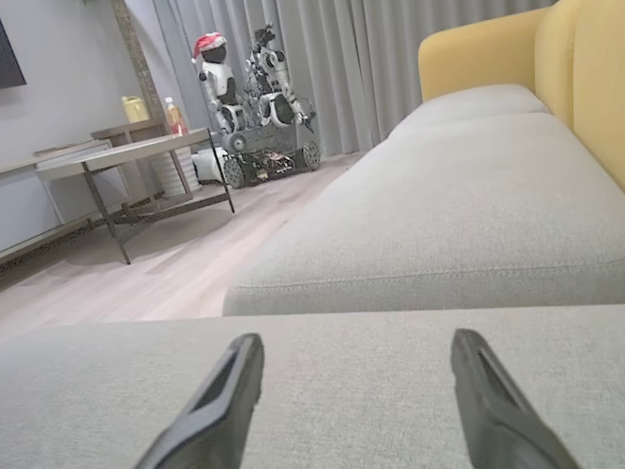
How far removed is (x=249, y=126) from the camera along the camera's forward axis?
11.725 ft

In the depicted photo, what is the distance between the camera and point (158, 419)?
286 mm

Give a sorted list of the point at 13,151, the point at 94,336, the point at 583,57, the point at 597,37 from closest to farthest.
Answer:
1. the point at 94,336
2. the point at 597,37
3. the point at 583,57
4. the point at 13,151

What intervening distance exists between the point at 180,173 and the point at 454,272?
10.137 feet

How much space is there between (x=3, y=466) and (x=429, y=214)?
51.2 centimetres

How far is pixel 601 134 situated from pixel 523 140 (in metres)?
0.147

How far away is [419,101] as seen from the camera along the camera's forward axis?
11.597 feet

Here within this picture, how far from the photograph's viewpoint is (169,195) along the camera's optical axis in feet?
11.659

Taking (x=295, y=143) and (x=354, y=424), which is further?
(x=295, y=143)

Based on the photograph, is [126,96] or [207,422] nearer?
[207,422]

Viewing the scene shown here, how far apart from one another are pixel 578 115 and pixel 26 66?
284.3 centimetres

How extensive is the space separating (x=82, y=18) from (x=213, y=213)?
1.589 meters

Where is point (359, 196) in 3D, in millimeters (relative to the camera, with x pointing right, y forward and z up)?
(78, 785, 61)

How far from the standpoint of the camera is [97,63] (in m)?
3.291

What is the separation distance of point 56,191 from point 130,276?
0.861 meters

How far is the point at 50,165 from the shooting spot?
238.8 centimetres

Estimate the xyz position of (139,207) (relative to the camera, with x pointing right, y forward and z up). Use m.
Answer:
(-1.092, 3.131, 0.155)

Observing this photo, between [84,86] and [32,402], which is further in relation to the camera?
[84,86]

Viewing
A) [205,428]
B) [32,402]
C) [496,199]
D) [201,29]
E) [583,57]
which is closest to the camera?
[205,428]

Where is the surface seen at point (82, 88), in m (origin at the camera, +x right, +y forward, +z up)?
(-1.408, 3.160, 0.882)

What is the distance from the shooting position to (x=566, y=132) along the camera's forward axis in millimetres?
1074

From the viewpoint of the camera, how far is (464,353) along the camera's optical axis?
0.095m

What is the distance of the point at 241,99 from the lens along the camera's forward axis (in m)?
3.760
